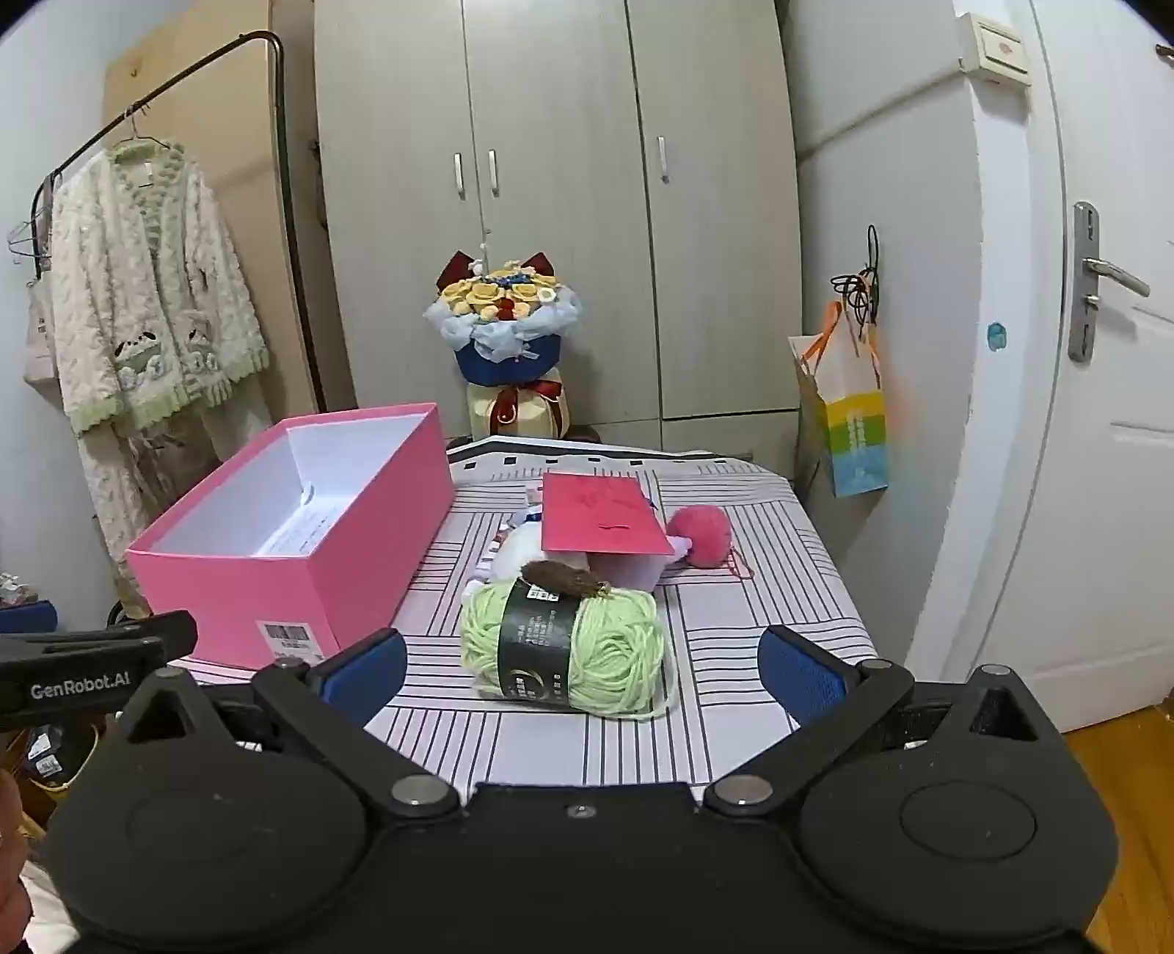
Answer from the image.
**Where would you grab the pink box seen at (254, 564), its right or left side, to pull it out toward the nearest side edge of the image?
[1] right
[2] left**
2

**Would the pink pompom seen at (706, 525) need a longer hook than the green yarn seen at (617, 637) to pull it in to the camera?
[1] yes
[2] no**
1

